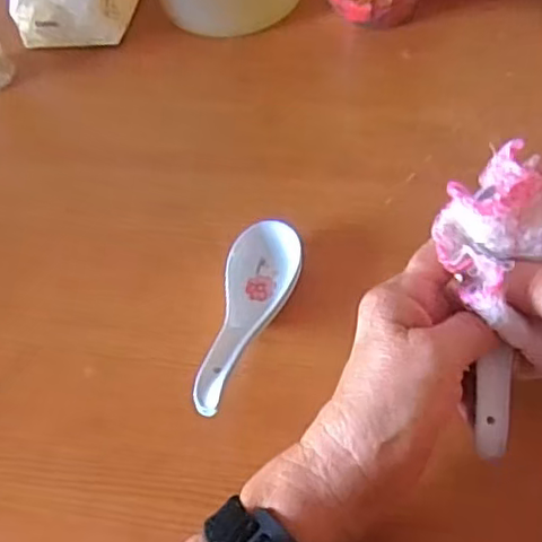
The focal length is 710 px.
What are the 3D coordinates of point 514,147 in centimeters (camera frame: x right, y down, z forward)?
(12.3, -6.3, 35.1)

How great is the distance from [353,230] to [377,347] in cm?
15.7

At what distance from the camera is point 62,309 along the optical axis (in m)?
0.463

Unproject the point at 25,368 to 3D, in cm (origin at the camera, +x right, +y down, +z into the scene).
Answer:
(-14.9, 5.9, 44.4)

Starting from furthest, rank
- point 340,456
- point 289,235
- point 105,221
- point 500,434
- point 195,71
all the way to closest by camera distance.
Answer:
point 195,71
point 105,221
point 289,235
point 500,434
point 340,456

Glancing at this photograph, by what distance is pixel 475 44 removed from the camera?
21.56 inches

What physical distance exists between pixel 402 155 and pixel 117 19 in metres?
0.280

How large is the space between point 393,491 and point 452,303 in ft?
0.302

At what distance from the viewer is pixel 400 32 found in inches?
22.06

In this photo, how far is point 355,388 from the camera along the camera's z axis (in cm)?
31.3

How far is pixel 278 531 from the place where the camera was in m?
0.294

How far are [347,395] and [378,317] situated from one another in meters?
0.038

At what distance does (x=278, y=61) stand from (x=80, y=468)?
13.54 inches

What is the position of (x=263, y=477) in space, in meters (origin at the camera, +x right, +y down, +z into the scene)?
(-0.003, 0.090, 0.313)

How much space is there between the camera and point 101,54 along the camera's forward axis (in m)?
0.615

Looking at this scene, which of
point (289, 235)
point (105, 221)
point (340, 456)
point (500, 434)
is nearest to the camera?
point (340, 456)

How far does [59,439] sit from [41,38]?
0.347 meters

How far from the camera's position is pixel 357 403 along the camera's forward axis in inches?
12.12

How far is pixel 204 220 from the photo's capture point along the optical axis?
480 millimetres

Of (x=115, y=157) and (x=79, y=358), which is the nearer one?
(x=79, y=358)

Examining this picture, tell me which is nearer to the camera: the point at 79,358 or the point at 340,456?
the point at 340,456

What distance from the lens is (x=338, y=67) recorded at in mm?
555

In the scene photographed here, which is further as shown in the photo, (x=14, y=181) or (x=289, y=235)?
(x=14, y=181)
